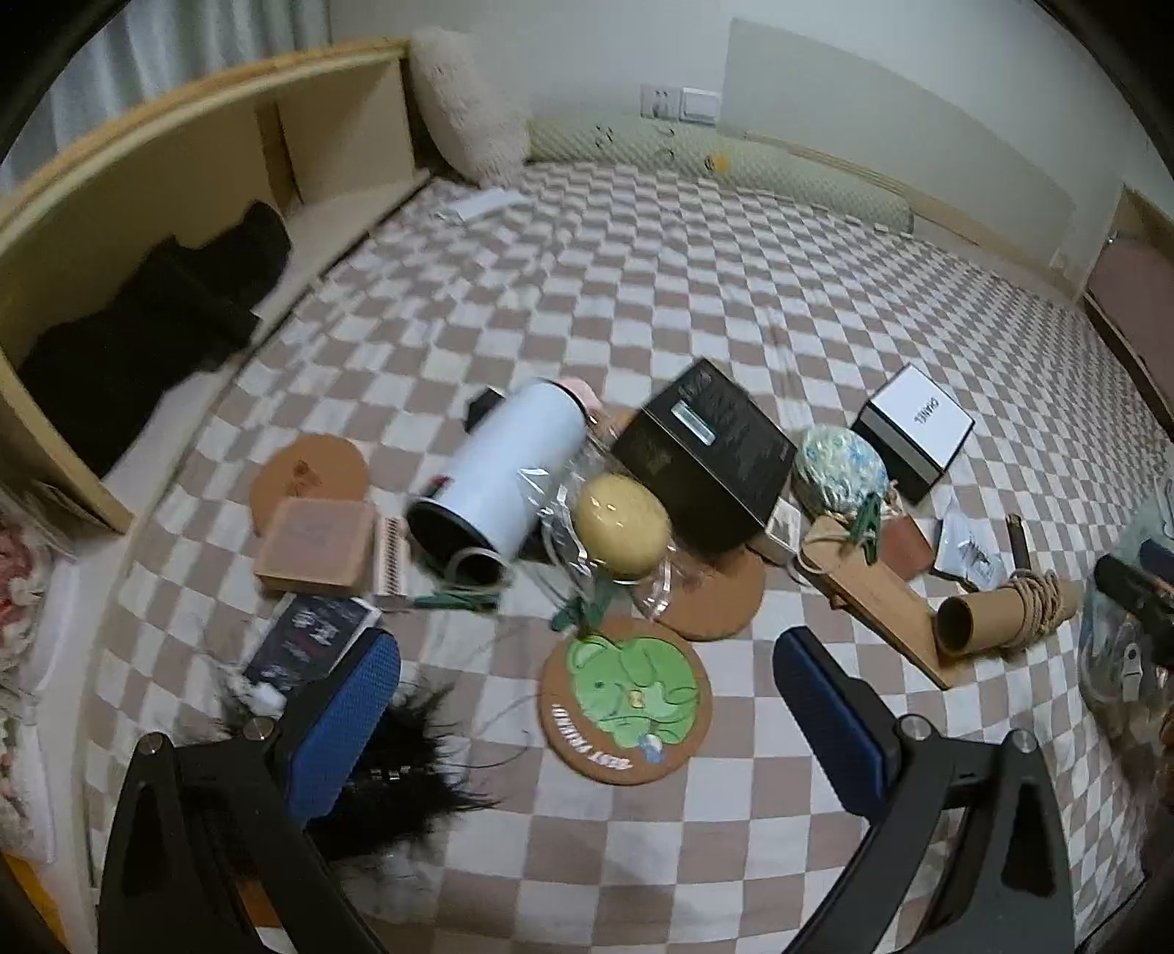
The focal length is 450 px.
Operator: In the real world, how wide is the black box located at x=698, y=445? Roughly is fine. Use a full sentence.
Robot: The black box located at x=698, y=445 has a width of 10 centimeters.
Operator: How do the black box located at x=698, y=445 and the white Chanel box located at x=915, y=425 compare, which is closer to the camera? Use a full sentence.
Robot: In this photo, of the black box located at x=698, y=445 and the white Chanel box located at x=915, y=425, the one closer to the camera is the black box.
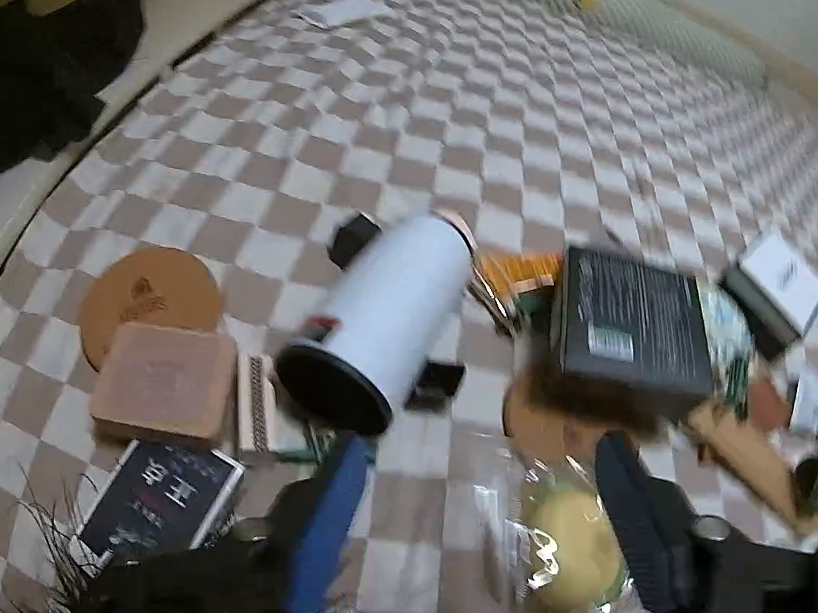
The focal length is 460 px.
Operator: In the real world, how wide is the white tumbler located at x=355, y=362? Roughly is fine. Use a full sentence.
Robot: The white tumbler located at x=355, y=362 has a width of 6 centimeters.
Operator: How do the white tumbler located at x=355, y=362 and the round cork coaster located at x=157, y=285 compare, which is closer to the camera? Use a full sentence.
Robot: In this photo, of the white tumbler located at x=355, y=362 and the round cork coaster located at x=157, y=285, the one closer to the camera is the white tumbler.
